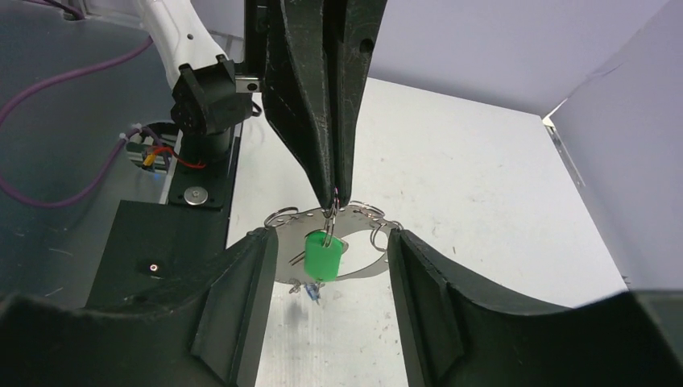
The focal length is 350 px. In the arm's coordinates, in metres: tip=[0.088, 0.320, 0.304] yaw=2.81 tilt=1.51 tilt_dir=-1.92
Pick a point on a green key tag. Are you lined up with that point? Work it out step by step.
Green key tag: at (320, 257)
Where the gripper would land if lowered straight down: (309, 274)
Error right in the image ~ 0.004 m
Error up in the image ~ 0.007 m
Image right, in the arm's axes = (cos(yaw), sin(yaw)) = (cos(2.81), sin(2.81)) = (-0.946, 0.326)
Image up, in the arm's axes = (-sin(yaw), cos(yaw)) = (-0.326, -0.946)
Move = error right * image right + error up * image up = 0.004 * (-0.946, 0.326) + 0.007 * (-0.326, -0.946) = (-0.006, -0.005) m
New position = tip + move = (0.088, 0.320) + (-0.006, -0.005) = (0.082, 0.315) m
Distance to move = sqrt((-0.006)**2 + (-0.005)**2) = 0.008 m
Lined up (within 0.02 m)? 0.008 < 0.02, so yes
